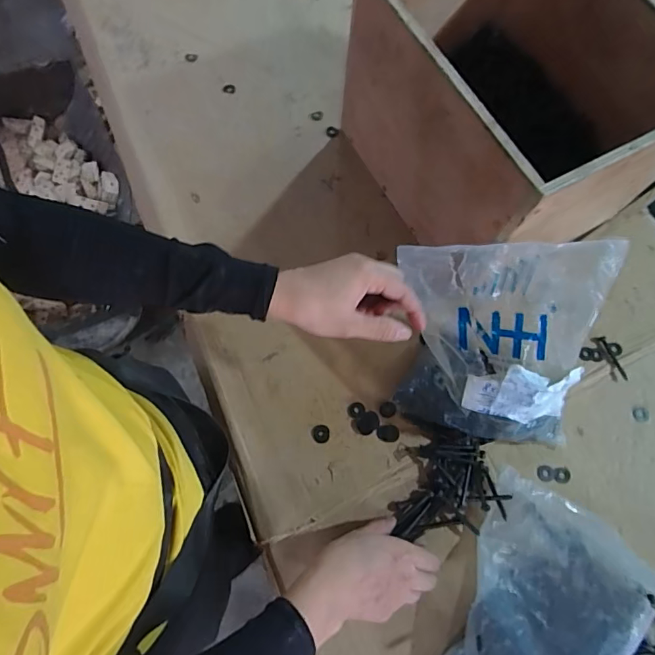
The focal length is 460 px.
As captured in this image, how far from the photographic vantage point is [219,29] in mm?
755

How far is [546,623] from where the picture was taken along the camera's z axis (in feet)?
1.484

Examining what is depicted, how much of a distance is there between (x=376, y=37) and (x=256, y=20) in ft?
1.145

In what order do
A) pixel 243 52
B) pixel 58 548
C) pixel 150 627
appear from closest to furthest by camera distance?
pixel 58 548 < pixel 150 627 < pixel 243 52

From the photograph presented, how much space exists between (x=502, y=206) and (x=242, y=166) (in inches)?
14.89

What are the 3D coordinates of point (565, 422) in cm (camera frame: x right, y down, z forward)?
(29.6, 11.8, 57.7)

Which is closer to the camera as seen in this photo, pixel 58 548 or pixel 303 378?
pixel 58 548

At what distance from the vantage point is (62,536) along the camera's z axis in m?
0.216

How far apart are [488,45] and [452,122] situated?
1.041ft

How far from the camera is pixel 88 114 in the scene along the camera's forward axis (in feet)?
4.935

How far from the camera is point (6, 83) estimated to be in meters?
1.539

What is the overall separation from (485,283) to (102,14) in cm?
75.4

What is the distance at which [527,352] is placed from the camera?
0.475m

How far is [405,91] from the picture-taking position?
507 millimetres

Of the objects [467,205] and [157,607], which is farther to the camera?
[467,205]

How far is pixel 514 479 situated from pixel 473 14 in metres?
0.569

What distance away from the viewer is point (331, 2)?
2.557 ft

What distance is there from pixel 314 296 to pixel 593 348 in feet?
1.384

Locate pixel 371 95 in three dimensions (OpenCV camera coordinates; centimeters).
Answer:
(5.5, -29.1, 57.9)

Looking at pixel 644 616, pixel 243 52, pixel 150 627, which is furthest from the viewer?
pixel 243 52

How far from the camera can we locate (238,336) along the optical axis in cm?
58.4

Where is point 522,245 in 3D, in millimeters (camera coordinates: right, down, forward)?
(191, -80, 454)

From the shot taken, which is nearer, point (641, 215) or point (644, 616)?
point (644, 616)
